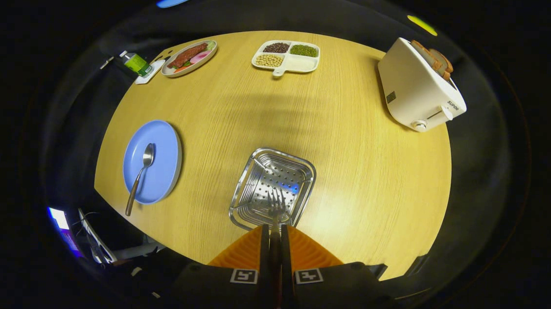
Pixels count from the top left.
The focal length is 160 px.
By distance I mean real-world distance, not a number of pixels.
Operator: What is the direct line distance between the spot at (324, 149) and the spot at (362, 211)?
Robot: 6 inches.
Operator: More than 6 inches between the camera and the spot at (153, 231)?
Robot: Yes.
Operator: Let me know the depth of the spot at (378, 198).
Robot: 9 inches.
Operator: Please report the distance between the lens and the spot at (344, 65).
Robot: 13 inches.
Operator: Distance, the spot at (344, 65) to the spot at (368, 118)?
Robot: 7 inches.
